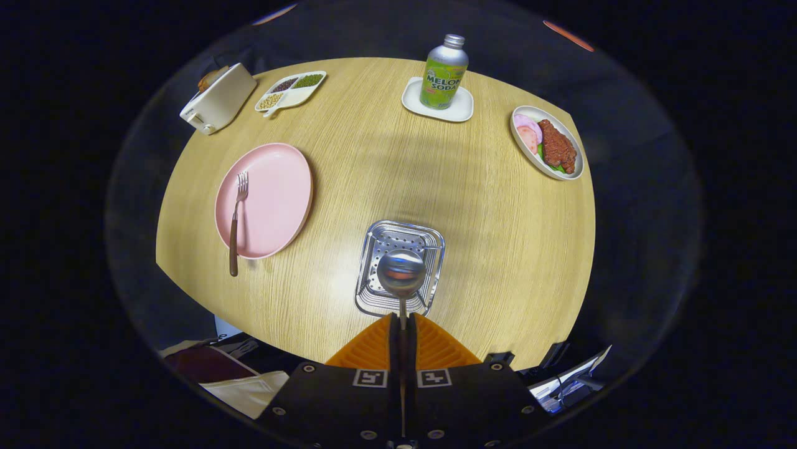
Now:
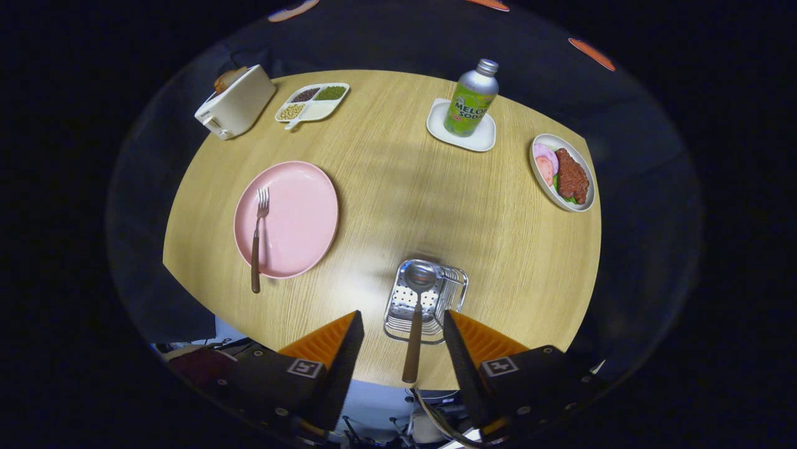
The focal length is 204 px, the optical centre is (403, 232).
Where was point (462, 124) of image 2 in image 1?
[436, 96]
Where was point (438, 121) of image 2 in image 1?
[413, 97]
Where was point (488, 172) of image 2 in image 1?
[467, 141]
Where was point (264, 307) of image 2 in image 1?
[246, 293]
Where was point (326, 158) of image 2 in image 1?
[302, 138]
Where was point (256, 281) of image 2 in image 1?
[234, 264]
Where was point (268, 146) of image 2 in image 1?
[248, 134]
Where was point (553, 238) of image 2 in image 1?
[542, 207]
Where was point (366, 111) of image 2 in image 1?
[341, 93]
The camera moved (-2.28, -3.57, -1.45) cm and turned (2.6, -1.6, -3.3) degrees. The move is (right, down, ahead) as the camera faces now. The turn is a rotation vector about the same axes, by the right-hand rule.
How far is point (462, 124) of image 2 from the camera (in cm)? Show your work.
In image 1: (436, 96)
Lens distortion: too large to triangulate
Depth ≈ 28.7 cm
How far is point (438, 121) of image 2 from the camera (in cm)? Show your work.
In image 1: (413, 97)
Lens distortion: too large to triangulate
Depth ≈ 33.3 cm
